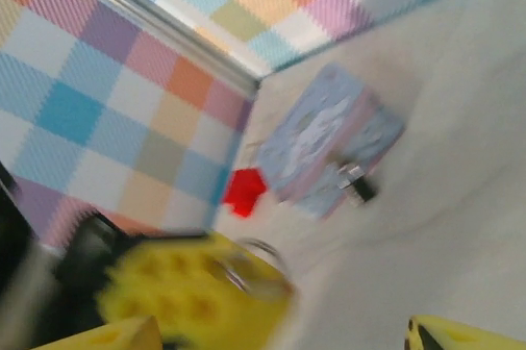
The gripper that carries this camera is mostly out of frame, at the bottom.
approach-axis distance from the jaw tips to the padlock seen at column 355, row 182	0.37 m
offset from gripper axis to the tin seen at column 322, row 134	0.05 m right, 0.10 m down
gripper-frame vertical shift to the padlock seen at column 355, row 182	0.14 m down
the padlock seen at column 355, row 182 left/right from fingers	0.09 m right
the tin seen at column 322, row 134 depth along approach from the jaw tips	0.41 m
